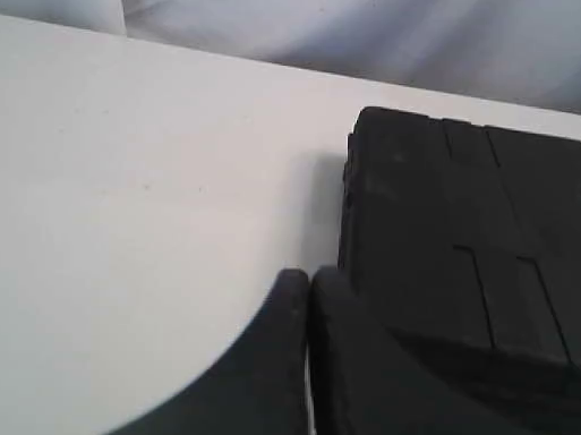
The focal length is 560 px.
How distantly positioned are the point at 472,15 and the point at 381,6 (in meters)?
0.14

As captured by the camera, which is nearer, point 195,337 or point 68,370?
point 68,370

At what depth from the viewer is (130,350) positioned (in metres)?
0.33

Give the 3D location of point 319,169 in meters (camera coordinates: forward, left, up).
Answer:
(0.502, -0.027, 0.044)

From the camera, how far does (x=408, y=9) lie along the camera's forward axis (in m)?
0.80

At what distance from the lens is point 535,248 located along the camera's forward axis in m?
0.34

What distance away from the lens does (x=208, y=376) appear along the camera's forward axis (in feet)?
0.25

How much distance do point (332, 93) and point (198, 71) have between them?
15.7 centimetres

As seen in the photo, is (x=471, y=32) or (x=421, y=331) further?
(x=471, y=32)

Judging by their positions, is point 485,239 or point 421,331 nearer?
point 421,331

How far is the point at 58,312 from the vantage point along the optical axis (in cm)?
34.5

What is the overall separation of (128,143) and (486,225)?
12.42 inches

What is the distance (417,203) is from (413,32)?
0.54 m

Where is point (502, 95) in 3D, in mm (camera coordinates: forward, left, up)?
(878, -339, 195)

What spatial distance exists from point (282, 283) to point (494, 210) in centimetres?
29.9

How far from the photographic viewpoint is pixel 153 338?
0.34 meters

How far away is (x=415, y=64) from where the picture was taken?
0.85 m

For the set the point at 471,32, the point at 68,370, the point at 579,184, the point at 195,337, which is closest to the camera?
the point at 68,370

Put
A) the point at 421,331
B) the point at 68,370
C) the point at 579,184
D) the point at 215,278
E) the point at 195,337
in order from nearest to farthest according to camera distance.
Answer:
the point at 421,331 < the point at 68,370 < the point at 195,337 < the point at 215,278 < the point at 579,184

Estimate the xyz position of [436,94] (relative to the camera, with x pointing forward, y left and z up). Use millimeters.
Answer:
(669, -179, 150)

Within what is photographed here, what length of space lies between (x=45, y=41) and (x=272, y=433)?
702 millimetres

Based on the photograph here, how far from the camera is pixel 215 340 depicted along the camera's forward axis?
1.115ft

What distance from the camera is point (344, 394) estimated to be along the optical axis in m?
0.07
